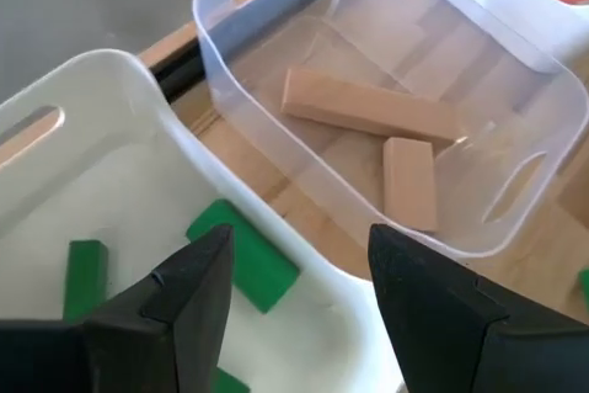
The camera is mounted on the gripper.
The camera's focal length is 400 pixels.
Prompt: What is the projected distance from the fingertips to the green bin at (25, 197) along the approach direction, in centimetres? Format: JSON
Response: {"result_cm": 10.6}

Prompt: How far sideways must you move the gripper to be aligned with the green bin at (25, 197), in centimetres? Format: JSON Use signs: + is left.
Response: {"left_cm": 14.8}

